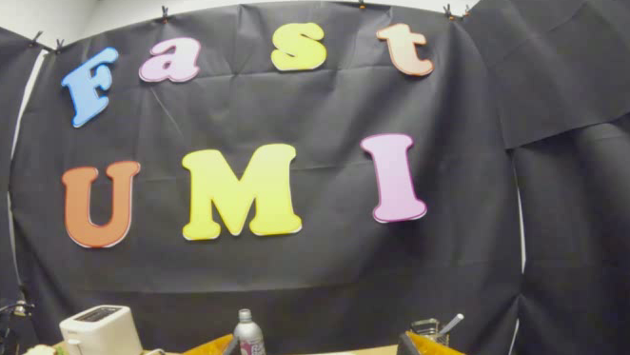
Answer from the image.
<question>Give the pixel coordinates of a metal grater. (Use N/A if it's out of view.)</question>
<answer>N/A</answer>
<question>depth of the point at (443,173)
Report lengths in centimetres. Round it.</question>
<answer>The point at (443,173) sits about 94 centimetres away.</answer>
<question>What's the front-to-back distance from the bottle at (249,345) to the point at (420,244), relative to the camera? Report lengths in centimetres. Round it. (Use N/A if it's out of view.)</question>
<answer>Roughly 33 centimetres farther from the camera.</answer>
